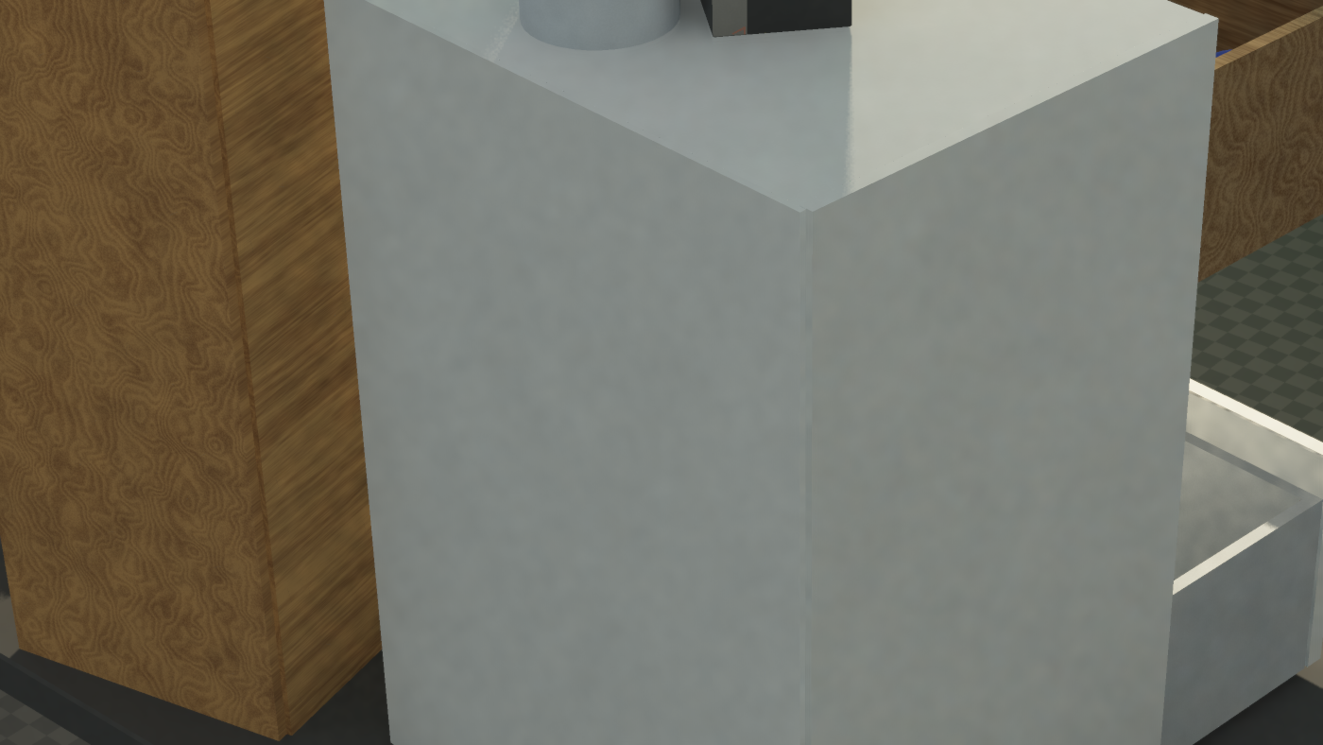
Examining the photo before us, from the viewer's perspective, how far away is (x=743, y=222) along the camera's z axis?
129.3 centimetres

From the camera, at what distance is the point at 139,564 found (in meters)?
1.711

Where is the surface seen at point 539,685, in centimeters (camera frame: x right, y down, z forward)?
(-6.4, 16.3, 157.1)

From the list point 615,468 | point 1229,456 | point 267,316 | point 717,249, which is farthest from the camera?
point 1229,456

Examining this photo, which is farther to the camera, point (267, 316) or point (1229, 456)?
point (1229, 456)

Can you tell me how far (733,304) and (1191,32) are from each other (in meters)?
0.261

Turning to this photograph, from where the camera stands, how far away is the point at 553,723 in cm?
157.5

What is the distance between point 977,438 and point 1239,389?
6.095ft

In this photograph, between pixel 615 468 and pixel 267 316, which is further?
pixel 267 316

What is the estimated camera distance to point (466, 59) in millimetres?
1405

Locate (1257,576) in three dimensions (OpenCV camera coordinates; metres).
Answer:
(0.328, 0.112, 1.667)

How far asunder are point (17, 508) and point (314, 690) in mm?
201

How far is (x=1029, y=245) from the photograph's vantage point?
1376 mm

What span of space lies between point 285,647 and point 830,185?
1.824 ft

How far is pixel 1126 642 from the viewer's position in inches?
61.83

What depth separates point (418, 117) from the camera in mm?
1455

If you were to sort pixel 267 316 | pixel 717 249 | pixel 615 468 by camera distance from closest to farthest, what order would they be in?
pixel 717 249, pixel 615 468, pixel 267 316

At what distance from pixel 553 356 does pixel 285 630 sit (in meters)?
0.333

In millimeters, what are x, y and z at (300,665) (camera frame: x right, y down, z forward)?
(-205, 166, 1717)

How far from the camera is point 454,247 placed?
58.02 inches

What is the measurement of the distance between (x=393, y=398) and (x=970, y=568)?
324mm

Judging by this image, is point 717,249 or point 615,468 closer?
point 717,249

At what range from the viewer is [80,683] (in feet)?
5.824
